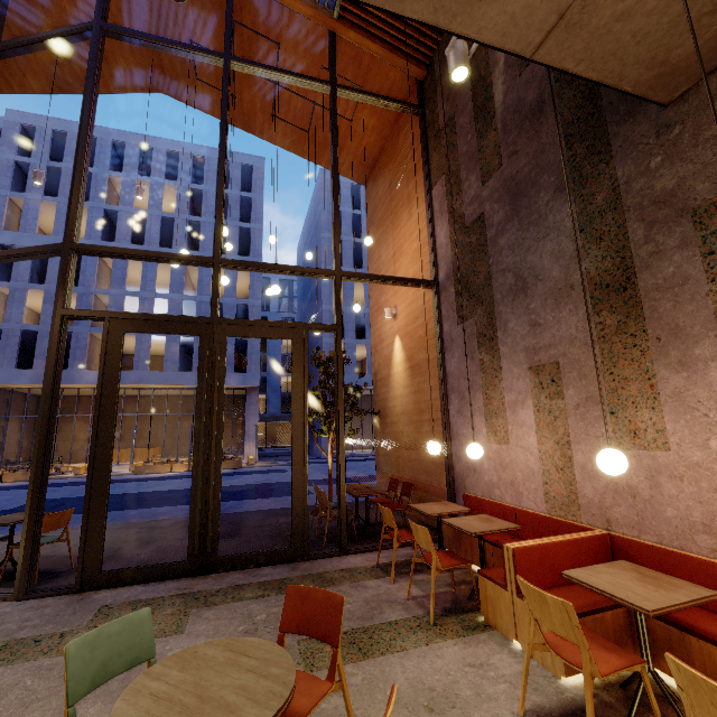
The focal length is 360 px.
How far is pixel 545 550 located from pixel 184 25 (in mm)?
12128

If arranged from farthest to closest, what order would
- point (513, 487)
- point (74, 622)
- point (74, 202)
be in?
point (74, 202)
point (513, 487)
point (74, 622)

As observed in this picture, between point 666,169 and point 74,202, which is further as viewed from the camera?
point 74,202

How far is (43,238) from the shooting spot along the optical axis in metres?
26.3

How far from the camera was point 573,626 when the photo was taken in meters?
2.09

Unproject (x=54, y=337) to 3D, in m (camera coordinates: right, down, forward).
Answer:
(-4.14, -0.28, 4.88)

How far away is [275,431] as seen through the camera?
194ft

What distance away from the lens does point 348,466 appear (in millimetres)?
22578

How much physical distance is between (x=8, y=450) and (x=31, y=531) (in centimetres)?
3226

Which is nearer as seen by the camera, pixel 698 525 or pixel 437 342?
pixel 698 525

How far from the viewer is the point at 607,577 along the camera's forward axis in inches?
102

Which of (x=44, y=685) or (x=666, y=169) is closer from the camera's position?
(x=44, y=685)

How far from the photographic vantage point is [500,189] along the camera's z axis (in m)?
5.30

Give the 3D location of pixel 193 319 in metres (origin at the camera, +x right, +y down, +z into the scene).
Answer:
(-2.52, -0.59, 5.46)

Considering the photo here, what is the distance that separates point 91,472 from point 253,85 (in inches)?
383

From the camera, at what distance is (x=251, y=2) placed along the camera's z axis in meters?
7.51

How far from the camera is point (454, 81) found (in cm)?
284

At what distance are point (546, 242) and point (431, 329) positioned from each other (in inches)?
117

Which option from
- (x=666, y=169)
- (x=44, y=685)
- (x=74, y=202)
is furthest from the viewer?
(x=74, y=202)

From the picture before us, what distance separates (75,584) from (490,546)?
5200mm

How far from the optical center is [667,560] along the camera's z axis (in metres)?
3.01

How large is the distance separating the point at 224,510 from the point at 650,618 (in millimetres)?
10603

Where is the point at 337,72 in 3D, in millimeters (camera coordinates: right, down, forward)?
(-486, -6718, 8414)
